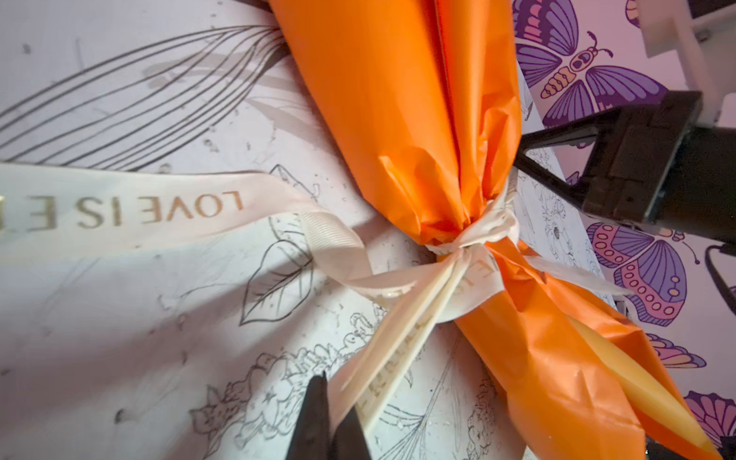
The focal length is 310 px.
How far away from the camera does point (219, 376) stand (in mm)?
101

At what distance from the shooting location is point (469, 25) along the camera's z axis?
13.2cm

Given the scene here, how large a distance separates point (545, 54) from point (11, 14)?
69.9 centimetres

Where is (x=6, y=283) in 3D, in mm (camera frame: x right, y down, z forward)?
(-90, 13, 68)

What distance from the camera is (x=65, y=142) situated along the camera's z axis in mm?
82

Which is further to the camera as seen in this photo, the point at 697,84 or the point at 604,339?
the point at 697,84

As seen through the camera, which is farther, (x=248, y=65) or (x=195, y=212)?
(x=248, y=65)

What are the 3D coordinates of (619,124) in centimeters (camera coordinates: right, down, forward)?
(14.8, -5.9, 20.7)

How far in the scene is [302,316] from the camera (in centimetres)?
13.0

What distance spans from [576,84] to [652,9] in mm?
424

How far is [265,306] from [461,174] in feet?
0.36

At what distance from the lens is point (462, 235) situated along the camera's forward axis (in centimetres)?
16.1

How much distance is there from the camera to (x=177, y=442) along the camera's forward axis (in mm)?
88

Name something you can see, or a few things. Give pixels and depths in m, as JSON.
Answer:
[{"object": "cream lettered ribbon", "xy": [139, 214], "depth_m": 0.093}]

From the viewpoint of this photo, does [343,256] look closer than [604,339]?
Yes

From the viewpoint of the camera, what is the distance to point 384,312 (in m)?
0.17

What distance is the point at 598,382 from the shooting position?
6.64 inches

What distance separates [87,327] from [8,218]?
0.03 meters
